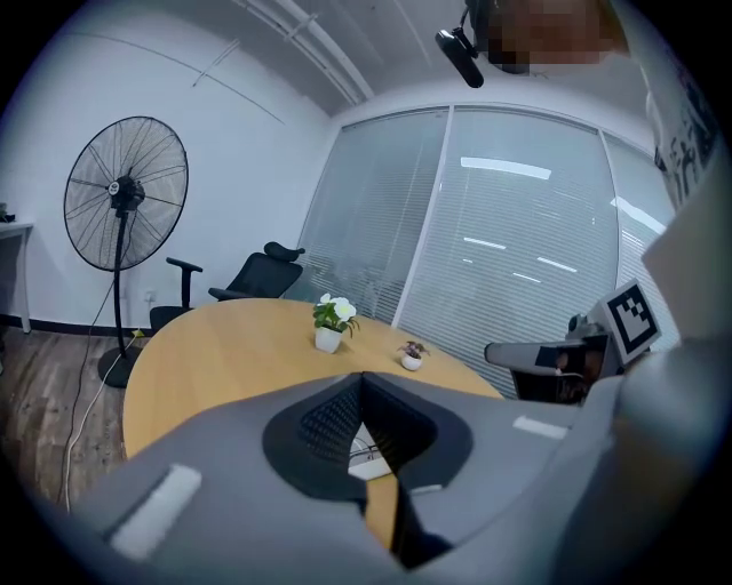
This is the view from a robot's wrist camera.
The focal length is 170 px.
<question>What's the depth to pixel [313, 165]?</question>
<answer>145.0cm</answer>
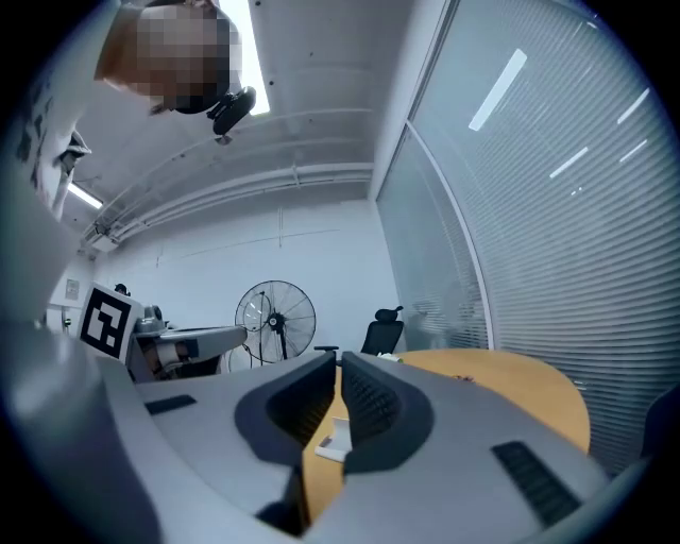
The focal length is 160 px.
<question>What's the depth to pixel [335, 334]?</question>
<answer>184.4cm</answer>
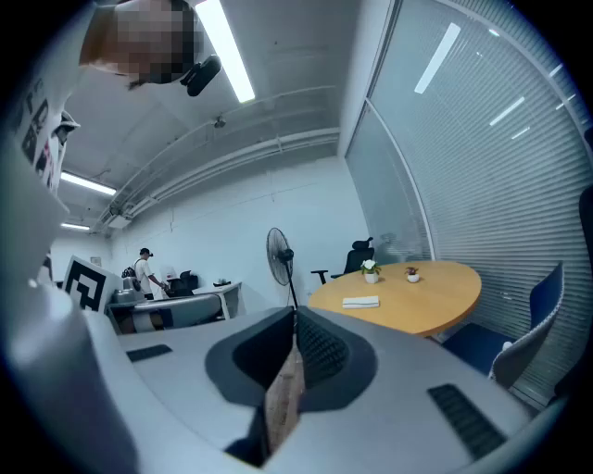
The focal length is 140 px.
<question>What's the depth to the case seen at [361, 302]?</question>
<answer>58.1cm</answer>
